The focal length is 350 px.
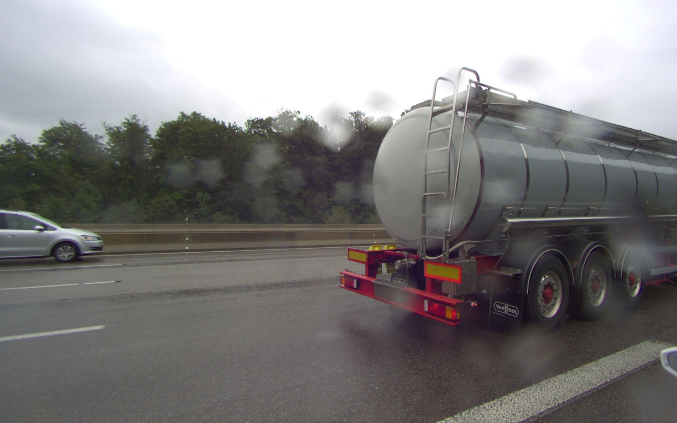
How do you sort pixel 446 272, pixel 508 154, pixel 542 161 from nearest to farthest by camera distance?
pixel 446 272 → pixel 508 154 → pixel 542 161

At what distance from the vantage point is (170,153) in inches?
2576

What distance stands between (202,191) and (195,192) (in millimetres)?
1596

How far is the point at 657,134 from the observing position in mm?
7206

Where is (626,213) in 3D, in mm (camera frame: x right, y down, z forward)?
(5219, -3, 6360)

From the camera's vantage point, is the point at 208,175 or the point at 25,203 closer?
the point at 25,203

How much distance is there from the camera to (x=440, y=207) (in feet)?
14.0

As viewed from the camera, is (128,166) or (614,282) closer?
(614,282)

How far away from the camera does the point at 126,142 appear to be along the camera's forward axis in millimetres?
68629

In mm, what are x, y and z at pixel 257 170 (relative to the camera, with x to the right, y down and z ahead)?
(-15662, -7895, 65404)

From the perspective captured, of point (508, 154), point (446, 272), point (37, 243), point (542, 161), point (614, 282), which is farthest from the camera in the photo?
point (37, 243)

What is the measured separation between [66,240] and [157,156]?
6316 centimetres

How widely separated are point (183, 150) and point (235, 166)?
9688 mm

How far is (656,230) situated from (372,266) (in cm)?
863

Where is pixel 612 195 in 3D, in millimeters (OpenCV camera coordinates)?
(4877, -314, 6241)

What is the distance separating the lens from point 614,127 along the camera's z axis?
630 cm

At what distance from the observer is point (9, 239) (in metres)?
10.7

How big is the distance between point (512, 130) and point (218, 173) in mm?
64631

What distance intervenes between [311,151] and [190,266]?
70013 millimetres

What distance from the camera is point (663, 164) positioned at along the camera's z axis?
25.2 ft

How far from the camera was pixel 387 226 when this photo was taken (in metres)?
4.92

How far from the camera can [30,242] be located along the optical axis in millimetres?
10944

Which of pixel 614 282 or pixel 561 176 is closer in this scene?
pixel 561 176
